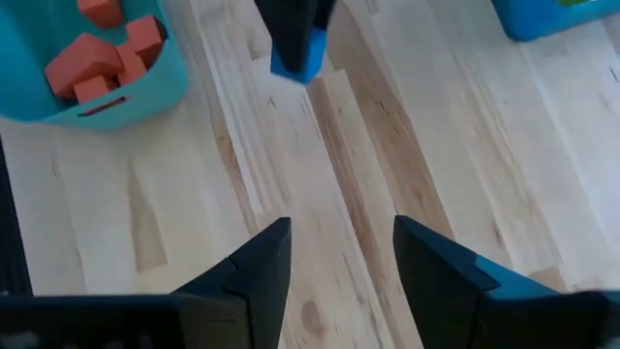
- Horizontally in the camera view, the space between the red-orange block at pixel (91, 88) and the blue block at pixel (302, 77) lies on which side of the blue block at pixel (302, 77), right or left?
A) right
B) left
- B
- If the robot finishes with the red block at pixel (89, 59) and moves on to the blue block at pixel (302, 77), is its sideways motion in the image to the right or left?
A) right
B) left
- A
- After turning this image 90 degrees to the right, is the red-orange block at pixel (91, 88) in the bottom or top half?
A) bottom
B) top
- B
